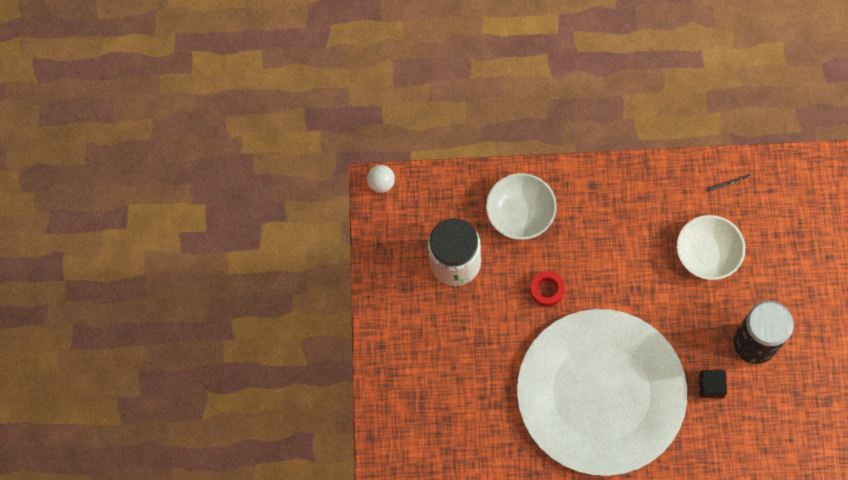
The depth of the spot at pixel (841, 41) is 322 cm.
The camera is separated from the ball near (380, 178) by 218 cm.
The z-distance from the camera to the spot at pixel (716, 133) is 316 cm.
